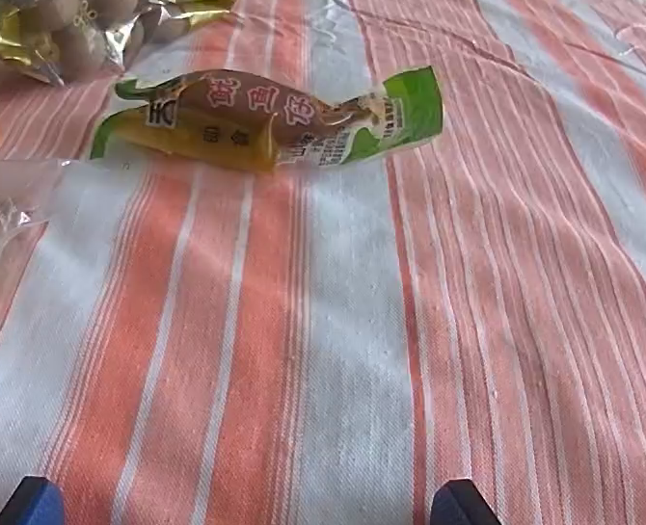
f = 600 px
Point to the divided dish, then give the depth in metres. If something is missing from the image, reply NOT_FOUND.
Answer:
NOT_FOUND
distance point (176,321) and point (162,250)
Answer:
about 0.025m
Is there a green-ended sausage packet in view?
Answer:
yes
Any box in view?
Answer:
no
